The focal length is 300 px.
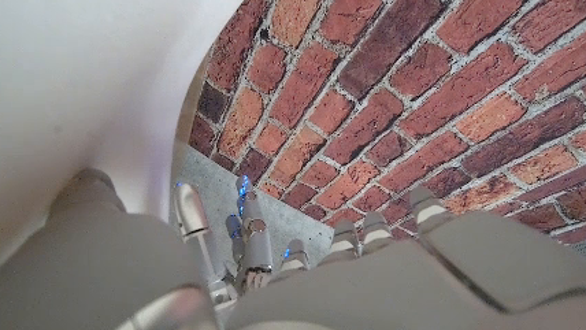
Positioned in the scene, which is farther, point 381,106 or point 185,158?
point 185,158

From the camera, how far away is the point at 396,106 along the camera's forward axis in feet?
1.762

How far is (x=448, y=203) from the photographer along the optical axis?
675 mm

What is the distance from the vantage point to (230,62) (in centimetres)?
56.2

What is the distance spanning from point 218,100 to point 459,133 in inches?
17.91

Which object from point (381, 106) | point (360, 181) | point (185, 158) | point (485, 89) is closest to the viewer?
point (485, 89)

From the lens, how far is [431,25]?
434 millimetres

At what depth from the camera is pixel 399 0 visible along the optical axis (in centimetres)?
42.2

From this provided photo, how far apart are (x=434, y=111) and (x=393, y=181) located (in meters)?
0.185

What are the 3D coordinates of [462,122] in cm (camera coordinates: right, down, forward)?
(28.0, -6.2, 52.7)

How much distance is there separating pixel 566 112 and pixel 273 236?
64.8cm

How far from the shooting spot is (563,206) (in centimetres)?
60.0

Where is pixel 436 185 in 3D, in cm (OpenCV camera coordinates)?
(29.5, 4.2, 64.5)

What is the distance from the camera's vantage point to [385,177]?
668 millimetres

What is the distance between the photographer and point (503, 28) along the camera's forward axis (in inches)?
16.32

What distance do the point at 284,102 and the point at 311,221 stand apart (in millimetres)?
440

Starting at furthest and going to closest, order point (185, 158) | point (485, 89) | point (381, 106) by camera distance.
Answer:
point (185, 158) > point (381, 106) > point (485, 89)

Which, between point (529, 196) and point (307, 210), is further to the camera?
point (307, 210)

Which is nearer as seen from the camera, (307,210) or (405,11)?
(405,11)

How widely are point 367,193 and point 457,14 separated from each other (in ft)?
1.266

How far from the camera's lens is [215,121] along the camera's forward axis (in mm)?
676

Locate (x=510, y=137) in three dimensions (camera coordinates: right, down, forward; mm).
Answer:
(355, -39, 522)

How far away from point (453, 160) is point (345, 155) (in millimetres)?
201
